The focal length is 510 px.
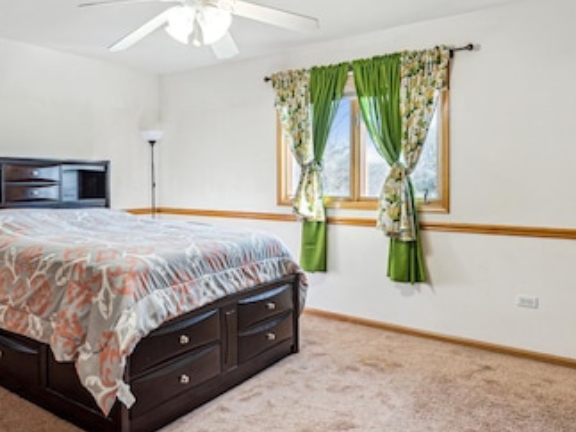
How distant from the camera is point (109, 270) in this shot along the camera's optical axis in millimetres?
2340

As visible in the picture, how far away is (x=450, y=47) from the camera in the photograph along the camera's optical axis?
4.02 m

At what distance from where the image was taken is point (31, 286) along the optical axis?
2597 millimetres

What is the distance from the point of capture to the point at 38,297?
100 inches

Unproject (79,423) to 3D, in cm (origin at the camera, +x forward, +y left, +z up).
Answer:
(244, 106, -105)

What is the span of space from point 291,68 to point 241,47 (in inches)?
20.0

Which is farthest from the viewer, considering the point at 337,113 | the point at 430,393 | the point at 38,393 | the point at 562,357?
the point at 337,113

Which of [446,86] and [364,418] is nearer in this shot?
[364,418]

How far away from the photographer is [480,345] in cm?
405

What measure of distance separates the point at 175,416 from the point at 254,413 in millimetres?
424

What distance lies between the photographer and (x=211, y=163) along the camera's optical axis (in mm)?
5342

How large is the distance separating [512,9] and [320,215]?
2.08 meters

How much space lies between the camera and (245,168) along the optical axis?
5.12m

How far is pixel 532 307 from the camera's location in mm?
3885

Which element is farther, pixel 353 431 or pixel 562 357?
pixel 562 357

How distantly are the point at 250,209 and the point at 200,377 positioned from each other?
8.39ft

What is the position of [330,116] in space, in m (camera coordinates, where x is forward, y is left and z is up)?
(4.52, -0.34, 0.87)

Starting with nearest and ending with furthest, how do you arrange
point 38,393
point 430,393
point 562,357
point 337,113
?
1. point 38,393
2. point 430,393
3. point 562,357
4. point 337,113

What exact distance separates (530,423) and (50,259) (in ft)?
8.68

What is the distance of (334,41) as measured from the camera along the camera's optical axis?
4548mm

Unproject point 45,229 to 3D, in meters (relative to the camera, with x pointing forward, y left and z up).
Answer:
(3.32, 1.69, -0.09)

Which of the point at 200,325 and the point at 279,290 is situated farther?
the point at 279,290

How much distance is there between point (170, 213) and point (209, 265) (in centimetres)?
300
